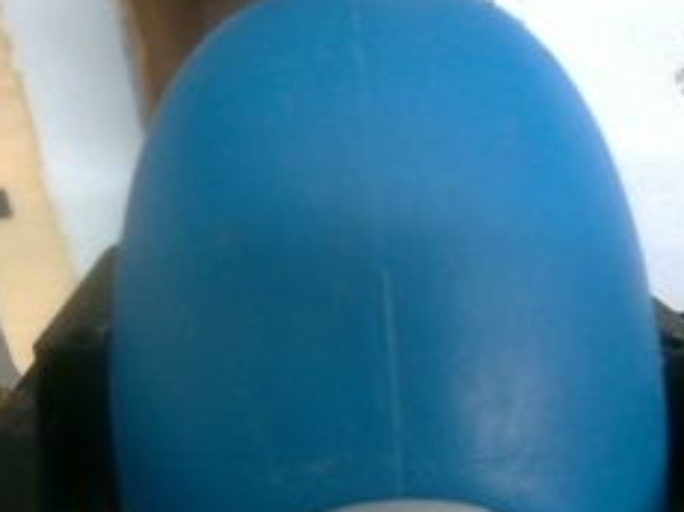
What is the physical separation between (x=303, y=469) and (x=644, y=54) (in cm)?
42.2

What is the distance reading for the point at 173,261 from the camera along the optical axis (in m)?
0.07

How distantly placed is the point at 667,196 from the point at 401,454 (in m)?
0.44

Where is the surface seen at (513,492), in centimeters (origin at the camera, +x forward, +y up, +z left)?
(6.2, -2.2, -1.6)

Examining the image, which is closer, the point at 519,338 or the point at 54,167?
the point at 519,338

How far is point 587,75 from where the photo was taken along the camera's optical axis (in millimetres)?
414

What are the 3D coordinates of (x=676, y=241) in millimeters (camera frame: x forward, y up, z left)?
(453, 10, -223)

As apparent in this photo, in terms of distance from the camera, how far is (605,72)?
414 mm

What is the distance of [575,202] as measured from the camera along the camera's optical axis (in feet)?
0.24

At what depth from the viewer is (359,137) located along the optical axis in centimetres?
7.1

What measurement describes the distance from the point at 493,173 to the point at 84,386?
5.2 centimetres

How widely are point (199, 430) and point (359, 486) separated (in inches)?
0.67

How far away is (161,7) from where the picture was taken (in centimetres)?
29.0

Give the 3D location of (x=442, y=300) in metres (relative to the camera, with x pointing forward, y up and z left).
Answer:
(0.065, -0.004, -0.010)

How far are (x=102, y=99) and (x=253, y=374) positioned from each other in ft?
1.31

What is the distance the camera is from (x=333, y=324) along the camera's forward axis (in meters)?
0.07

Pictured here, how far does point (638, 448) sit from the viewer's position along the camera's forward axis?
0.07 m

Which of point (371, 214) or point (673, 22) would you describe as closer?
point (371, 214)

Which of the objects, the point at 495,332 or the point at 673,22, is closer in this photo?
the point at 495,332

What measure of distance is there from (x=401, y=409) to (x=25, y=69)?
0.43 metres

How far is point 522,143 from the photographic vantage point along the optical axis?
74 mm
